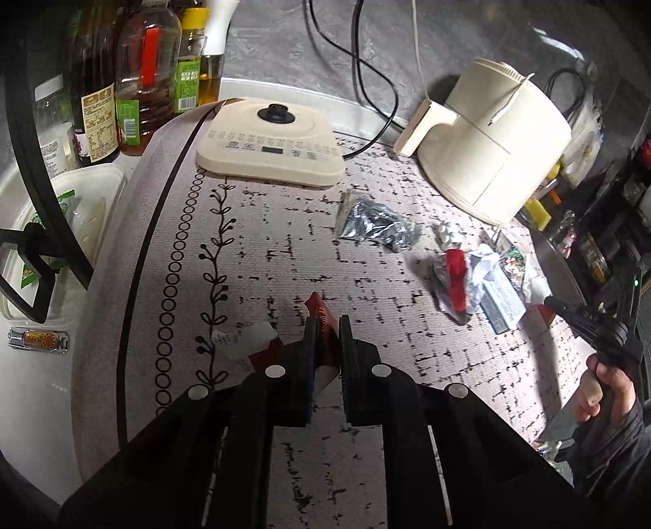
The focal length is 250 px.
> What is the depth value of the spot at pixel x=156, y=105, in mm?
Around 200 mm
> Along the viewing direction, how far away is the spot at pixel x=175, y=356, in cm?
Around 13.2 cm
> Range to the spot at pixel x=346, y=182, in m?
Around 0.308 m
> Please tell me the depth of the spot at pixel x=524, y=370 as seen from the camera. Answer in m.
Around 0.211 m
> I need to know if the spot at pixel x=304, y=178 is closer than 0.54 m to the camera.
Yes
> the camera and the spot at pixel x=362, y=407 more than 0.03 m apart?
Yes
